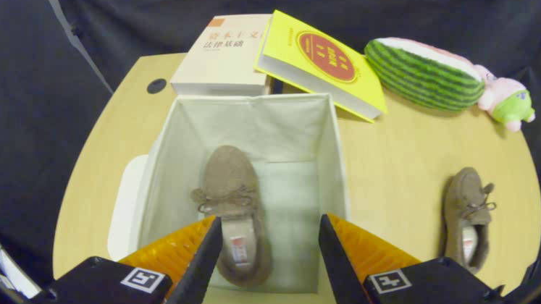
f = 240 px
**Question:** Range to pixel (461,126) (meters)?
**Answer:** 0.405 meters.

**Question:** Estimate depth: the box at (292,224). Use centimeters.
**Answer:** 34.1 centimeters.

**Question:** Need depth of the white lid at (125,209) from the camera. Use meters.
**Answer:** 0.370 meters.

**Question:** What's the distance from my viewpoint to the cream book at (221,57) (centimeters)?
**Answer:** 38.8 centimeters.

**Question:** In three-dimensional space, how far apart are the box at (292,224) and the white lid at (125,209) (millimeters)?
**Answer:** 300 millimeters.

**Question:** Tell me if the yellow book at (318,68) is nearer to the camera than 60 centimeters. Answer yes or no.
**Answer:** Yes.

